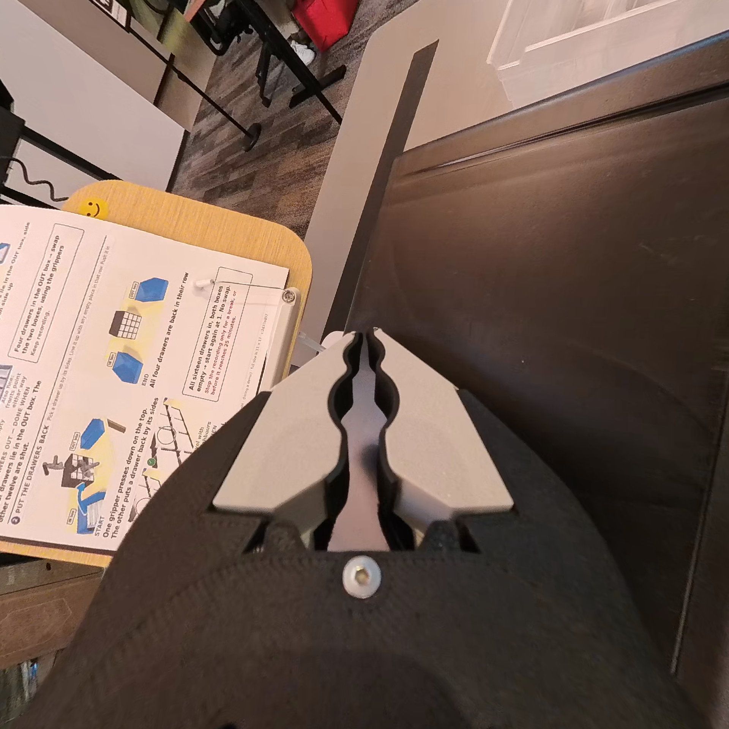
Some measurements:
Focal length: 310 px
Operator: Checking: how far is the spot at x=213, y=9 from my camera right now? Use a full sentence.
Robot: The range from the camera to the spot at x=213, y=9 is 205.8 cm.
Operator: For the log: distance between the spot at x=432, y=209 and the spot at x=50, y=275? Use a full sentence.
Robot: The real-world distance between the spot at x=432, y=209 and the spot at x=50, y=275 is approximately 34.0 cm.
Operator: What's the 3D distance the spot at x=285, y=93 to the spot at x=213, y=9? Use a full sentence.
Robot: The distance of the spot at x=285, y=93 from the spot at x=213, y=9 is about 58.4 cm.
Operator: For this image, determine the depth of the spot at x=285, y=93. Use a full sentence.
Robot: In camera coordinates, the spot at x=285, y=93 has a depth of 242.5 cm.
